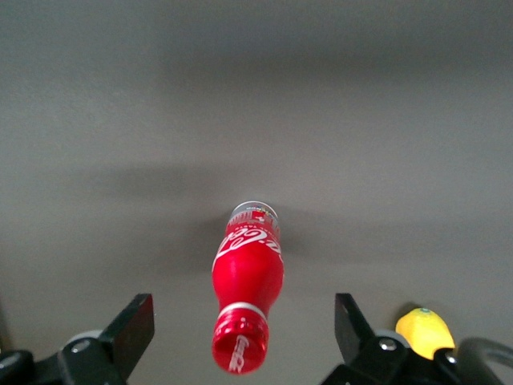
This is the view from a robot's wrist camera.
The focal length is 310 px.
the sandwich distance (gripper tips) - no sandwich visible
